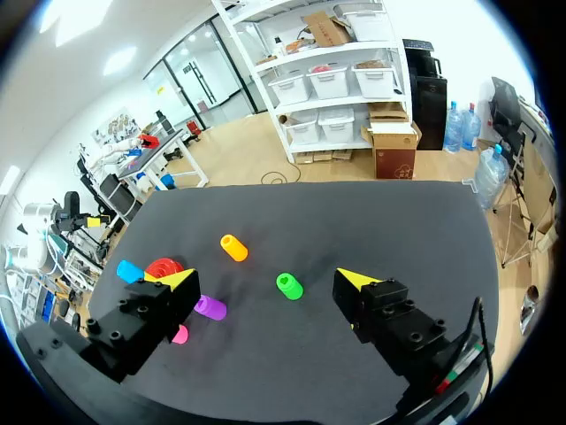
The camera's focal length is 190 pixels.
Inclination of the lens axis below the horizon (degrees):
45°
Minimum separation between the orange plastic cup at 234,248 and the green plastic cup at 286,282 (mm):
114 mm
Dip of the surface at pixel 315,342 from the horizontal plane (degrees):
0°
